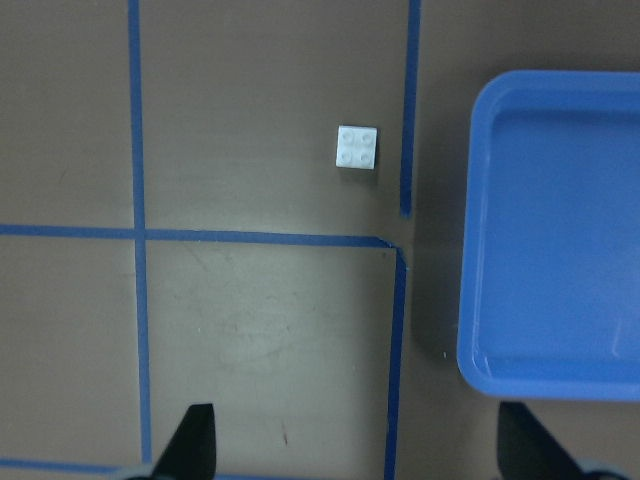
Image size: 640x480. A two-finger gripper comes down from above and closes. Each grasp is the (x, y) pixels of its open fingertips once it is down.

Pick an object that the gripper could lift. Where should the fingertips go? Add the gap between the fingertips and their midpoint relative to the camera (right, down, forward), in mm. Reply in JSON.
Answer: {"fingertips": [[325, 146], [386, 148]], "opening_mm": 53, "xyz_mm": [29, -82, 401]}

